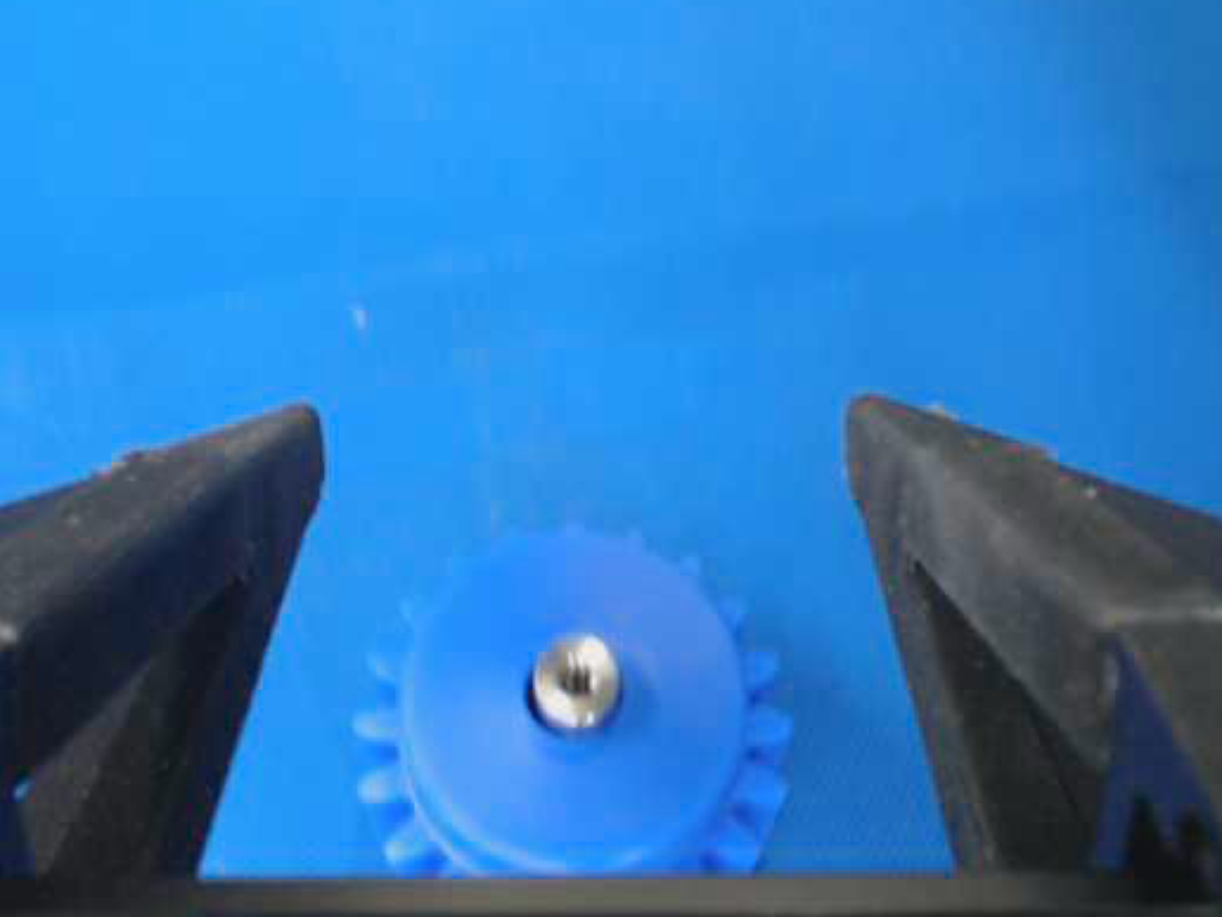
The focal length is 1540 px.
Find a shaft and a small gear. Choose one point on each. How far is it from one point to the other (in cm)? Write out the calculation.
Shaft: pixel (576, 676), depth: about 20.4 cm
Small gear: pixel (574, 740), depth: about 20.1 cm
Gap across the image: about 0.8 cm
Depth gap = 20.4 - 20.1 = 0.3 cm
Distance = sqrt(gap across the image^2 + depth gap^2) = sqrt(0.8^2 + 0.3^2) = 0.9 cm
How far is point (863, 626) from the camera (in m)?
0.253
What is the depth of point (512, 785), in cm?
19.8
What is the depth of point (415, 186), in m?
0.303
